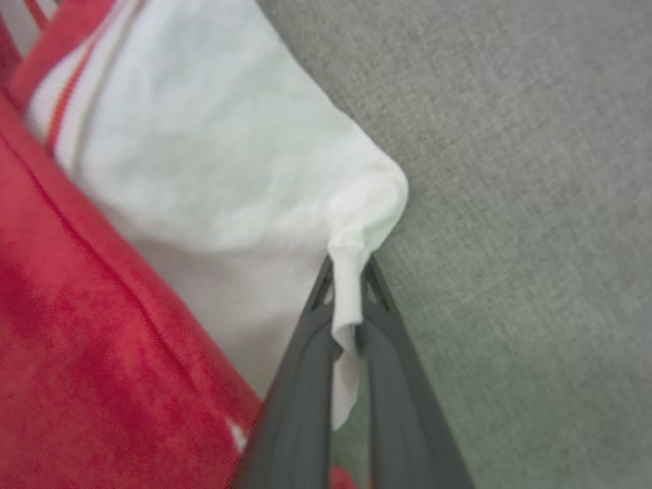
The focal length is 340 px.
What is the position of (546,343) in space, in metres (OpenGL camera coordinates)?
(0.071, -0.032, -0.102)

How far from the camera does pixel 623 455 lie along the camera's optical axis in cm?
10.5

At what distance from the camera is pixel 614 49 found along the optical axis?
96 mm

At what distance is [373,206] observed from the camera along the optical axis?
0.094 m

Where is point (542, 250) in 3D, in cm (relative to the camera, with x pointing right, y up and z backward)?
(6.8, -0.2, -9.9)

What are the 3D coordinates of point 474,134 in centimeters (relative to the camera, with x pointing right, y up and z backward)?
(4.5, 3.3, -9.7)

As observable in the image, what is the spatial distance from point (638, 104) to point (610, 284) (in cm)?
5.9

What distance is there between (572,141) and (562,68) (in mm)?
23

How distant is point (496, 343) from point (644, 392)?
0.192ft

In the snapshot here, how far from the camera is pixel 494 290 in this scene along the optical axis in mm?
100

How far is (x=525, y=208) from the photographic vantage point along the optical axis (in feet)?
0.323

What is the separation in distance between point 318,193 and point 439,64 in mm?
52

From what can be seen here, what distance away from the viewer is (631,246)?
100 mm

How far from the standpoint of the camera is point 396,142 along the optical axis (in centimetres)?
9.7

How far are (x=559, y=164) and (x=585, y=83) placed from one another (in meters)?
0.027

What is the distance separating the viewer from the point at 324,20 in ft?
0.309

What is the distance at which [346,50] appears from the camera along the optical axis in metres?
0.095
